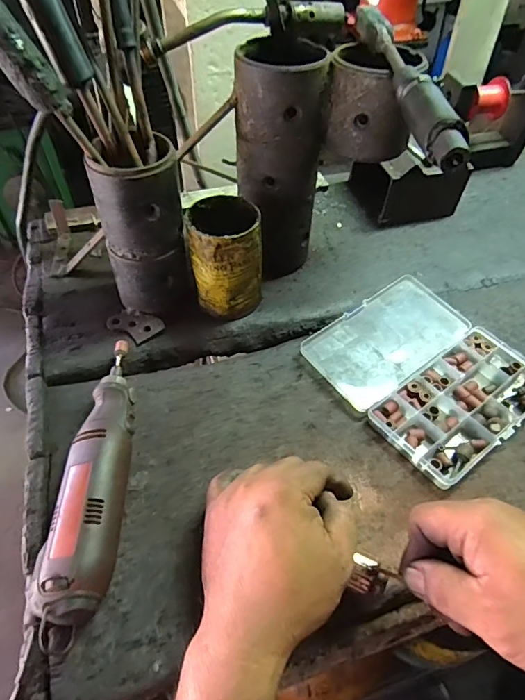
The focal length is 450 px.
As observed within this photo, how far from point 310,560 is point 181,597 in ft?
0.407

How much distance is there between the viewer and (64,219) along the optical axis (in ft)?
1.927

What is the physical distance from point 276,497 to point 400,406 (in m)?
0.197

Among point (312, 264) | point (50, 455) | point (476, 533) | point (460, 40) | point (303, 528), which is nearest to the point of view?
point (476, 533)

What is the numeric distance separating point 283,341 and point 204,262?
0.131m

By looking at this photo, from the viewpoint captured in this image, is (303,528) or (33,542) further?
(33,542)

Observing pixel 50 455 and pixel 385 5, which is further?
pixel 385 5

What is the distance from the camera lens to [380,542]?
373 millimetres

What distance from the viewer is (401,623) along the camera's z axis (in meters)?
0.358

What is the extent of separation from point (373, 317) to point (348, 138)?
0.615ft

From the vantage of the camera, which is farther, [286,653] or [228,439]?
[228,439]

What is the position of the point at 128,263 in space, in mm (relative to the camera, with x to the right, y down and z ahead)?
(-134, -87, 457)

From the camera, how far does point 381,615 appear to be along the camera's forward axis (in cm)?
34.9

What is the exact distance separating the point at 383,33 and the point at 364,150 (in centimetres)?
9.8

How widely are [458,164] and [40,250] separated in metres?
0.502

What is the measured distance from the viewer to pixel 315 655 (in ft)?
1.119

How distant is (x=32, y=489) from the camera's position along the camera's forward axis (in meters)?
0.381

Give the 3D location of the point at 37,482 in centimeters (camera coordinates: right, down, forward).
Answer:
(-19.1, 11.2, 38.6)

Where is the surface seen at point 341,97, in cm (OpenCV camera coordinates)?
(7.3, -23.3, 41.9)

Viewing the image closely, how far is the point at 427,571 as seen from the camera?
279 mm

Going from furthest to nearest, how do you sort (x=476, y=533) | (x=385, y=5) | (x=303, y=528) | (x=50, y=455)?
(x=385, y=5)
(x=50, y=455)
(x=303, y=528)
(x=476, y=533)

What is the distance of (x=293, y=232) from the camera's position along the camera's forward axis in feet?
1.726

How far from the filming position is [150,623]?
329mm
